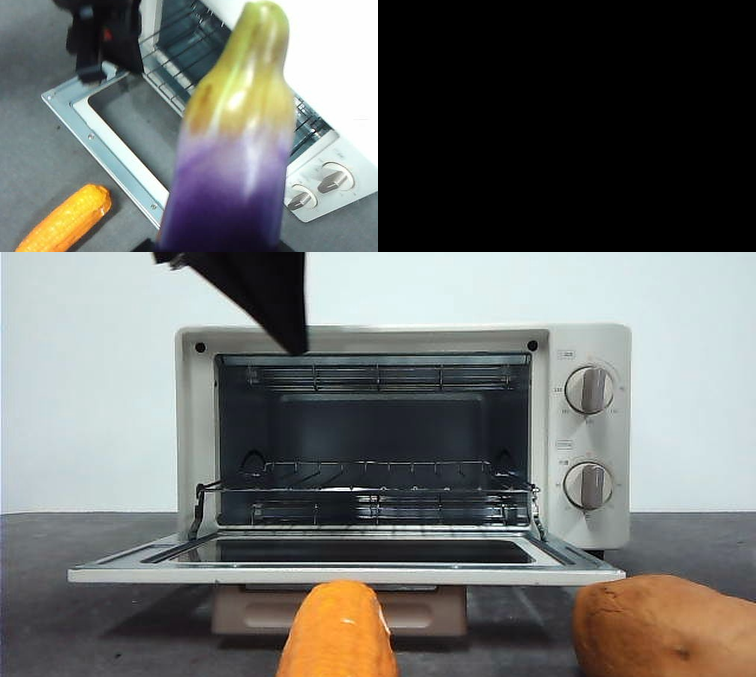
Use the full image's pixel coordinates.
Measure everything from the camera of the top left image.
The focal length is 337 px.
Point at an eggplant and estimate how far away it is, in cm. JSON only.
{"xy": [229, 177], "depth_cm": 9.5}
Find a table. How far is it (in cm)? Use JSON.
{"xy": [24, 161], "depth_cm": 44.1}
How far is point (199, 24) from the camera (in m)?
0.515
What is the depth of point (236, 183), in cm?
9.4
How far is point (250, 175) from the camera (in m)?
0.095
